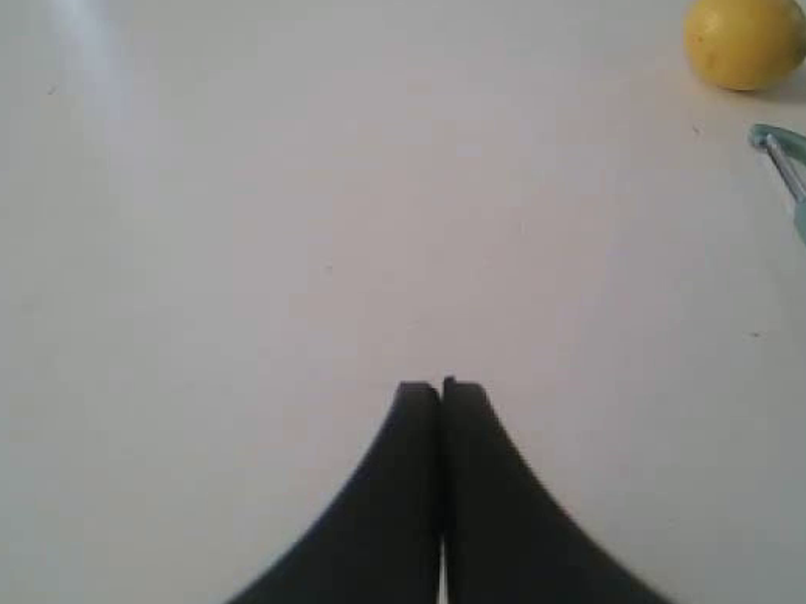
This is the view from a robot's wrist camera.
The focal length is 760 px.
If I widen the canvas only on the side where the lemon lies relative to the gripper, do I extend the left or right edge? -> Right
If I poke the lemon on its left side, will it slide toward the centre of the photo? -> No
